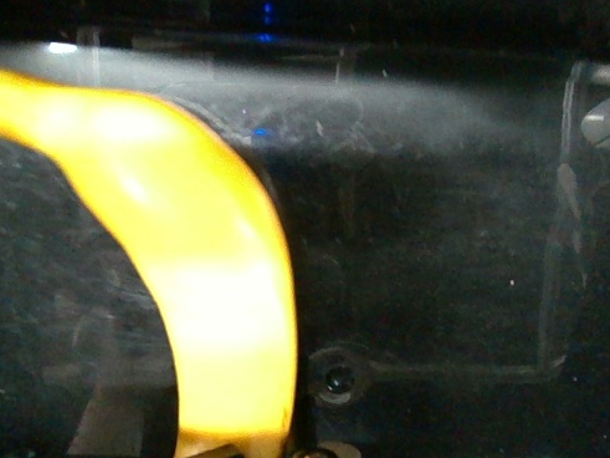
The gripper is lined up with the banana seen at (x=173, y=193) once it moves 2 centimeters to the left and 8 centimeters up.
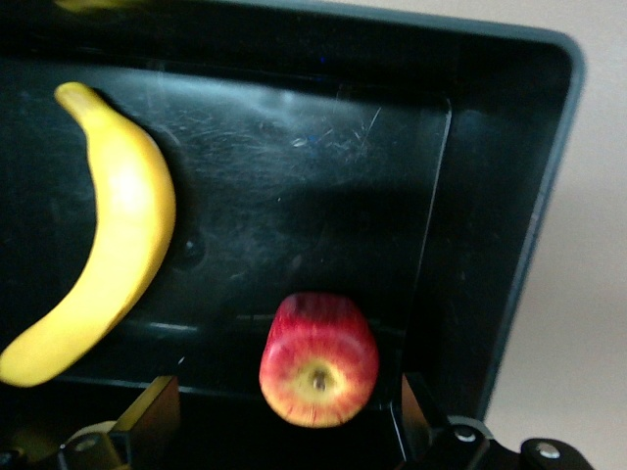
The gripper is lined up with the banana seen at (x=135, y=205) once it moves 9 centimeters to the left and 8 centimeters up.
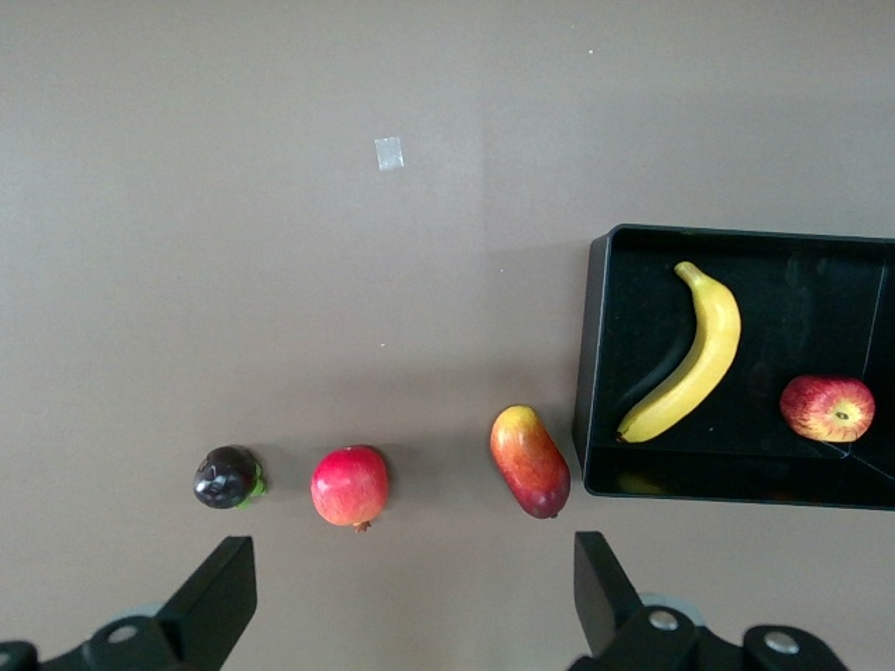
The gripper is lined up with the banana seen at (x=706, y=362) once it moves 26 centimeters to the right and 1 centimeter up.
